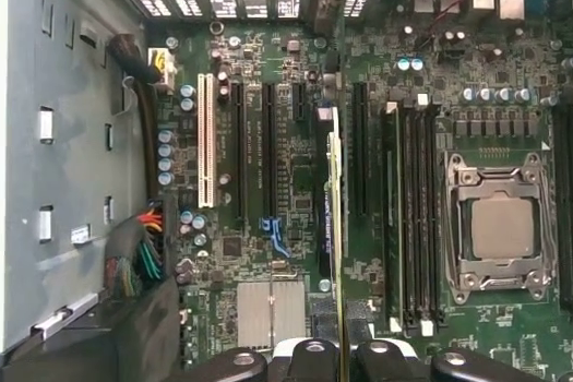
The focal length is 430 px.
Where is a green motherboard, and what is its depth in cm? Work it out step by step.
Position in the image: (428, 105)
Endpoints: (184, 225), (569, 205)
Span in the image = sqrt((569 - 184)^2 + (225 - 205)^2) = 386 px
True span: about 26.6 cm
Distance = focal length * true span / span in the image = 430 * 26.6 / 386 = 29.6 cm
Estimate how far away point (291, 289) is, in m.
0.279
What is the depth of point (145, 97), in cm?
26.9
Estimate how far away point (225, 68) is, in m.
0.290
